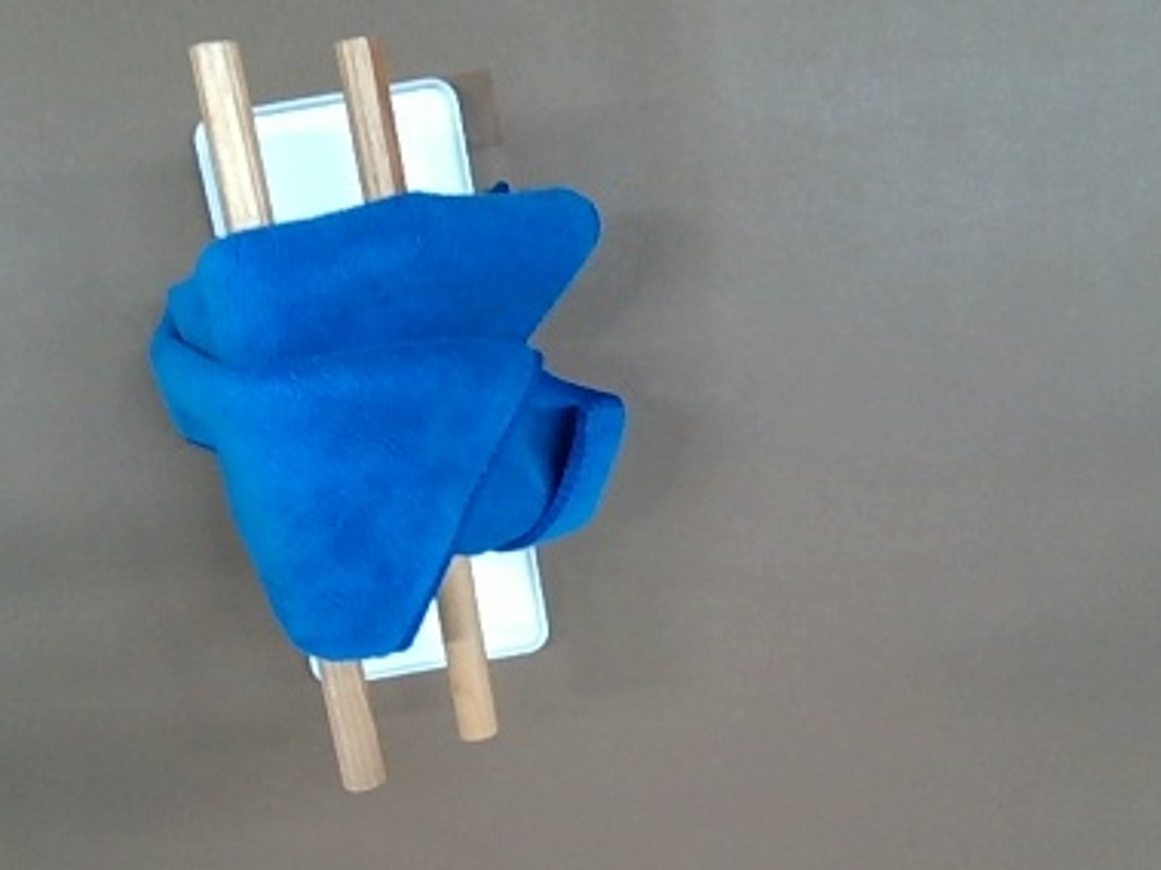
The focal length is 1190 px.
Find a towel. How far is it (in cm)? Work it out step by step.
Location: (341, 353)
Edges: (355, 209), (440, 573)
Size in the image = √((440 - 355)² + (573 - 209)²) = 374 px
Real size ≈ 11.6 cm
Distance = focal length · real size / size in the image = 1190 · 11.6 / 374 = 36.9 cm
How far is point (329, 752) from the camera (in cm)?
54.1
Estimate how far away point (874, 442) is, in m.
0.520
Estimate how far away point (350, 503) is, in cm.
37.5
